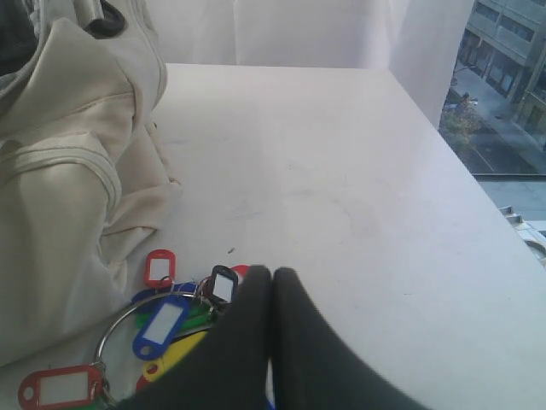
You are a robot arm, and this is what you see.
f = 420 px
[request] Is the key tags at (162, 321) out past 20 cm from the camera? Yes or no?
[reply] yes
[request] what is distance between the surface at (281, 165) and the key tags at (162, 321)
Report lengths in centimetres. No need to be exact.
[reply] 24 cm
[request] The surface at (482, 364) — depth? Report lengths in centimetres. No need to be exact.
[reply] 28 cm
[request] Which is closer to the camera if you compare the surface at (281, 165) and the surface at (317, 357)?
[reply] the surface at (317, 357)
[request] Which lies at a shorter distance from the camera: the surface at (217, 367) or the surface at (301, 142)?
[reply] the surface at (217, 367)
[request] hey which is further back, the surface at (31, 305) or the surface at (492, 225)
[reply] the surface at (492, 225)
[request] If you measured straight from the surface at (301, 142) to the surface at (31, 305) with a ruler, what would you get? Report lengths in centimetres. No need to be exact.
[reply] 35 cm
